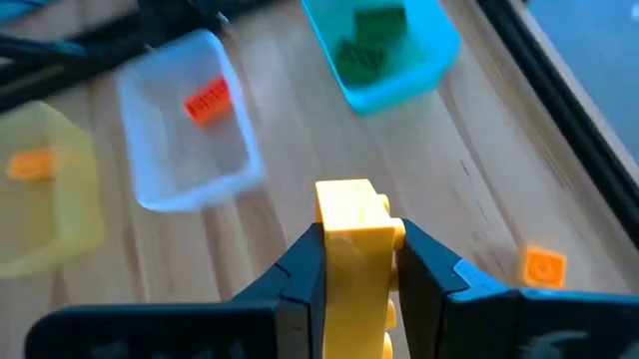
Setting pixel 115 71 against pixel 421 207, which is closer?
pixel 421 207

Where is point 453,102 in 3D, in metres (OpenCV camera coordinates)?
(0.148, -0.091, 0.371)

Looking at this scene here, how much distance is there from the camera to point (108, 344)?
3.7cm

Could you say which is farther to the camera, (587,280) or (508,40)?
(508,40)

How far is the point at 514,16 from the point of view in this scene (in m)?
0.380

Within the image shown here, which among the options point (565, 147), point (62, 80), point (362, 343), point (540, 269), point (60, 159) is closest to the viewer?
point (362, 343)

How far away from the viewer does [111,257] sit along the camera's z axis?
15.21 inches

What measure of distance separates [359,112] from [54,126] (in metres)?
0.363

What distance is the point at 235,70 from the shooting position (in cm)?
43.5

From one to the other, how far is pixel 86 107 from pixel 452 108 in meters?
0.497

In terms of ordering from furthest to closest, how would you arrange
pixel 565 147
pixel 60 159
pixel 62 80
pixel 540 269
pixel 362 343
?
pixel 62 80 > pixel 60 159 > pixel 565 147 > pixel 540 269 > pixel 362 343

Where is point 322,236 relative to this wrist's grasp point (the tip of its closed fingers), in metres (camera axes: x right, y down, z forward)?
(-0.011, -0.003, -0.017)

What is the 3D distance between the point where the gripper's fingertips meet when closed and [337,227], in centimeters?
2.3

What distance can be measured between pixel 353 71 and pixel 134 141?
26.4cm

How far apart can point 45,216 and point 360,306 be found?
1.609ft

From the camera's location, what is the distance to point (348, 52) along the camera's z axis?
0.395 metres

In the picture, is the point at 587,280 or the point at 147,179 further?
the point at 147,179

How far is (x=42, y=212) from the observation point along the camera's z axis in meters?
0.415

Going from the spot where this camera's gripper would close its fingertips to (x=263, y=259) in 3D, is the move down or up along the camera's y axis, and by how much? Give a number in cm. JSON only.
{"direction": "down", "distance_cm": 6.9}

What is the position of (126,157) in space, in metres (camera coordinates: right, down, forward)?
(-0.262, -0.031, 0.423)

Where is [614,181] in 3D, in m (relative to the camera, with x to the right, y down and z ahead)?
(0.284, 0.001, 0.314)

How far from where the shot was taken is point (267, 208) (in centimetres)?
37.2

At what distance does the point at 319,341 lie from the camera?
0.254ft

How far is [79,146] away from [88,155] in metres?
0.017

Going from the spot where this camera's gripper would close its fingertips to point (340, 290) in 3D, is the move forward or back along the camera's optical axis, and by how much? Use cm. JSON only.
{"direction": "back", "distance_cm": 1.7}

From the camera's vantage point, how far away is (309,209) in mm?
363

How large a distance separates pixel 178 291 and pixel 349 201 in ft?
1.091
